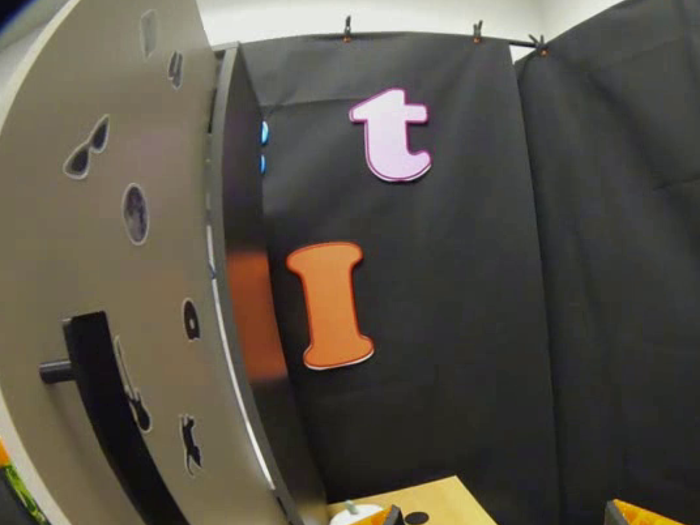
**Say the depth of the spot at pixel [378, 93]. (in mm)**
Roughly 406 mm

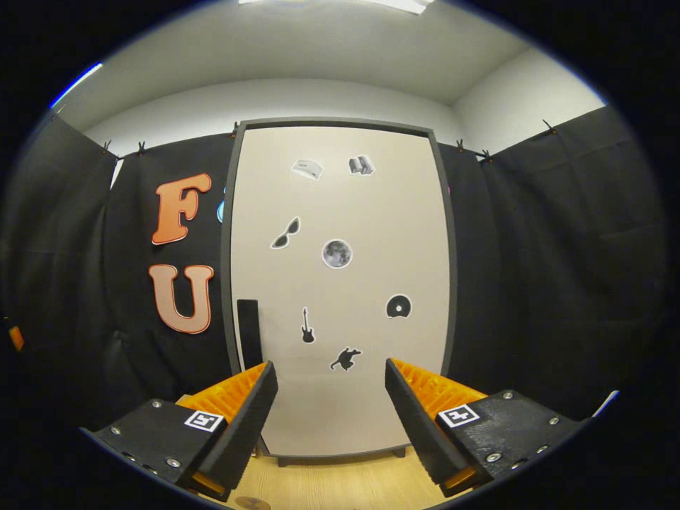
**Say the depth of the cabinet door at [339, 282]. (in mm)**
Roughly 344 mm

